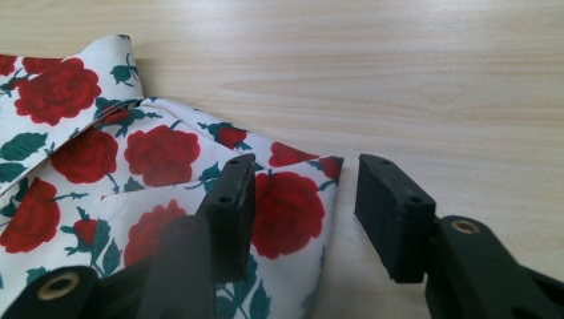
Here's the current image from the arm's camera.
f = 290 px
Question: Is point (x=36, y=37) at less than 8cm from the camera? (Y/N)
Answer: N

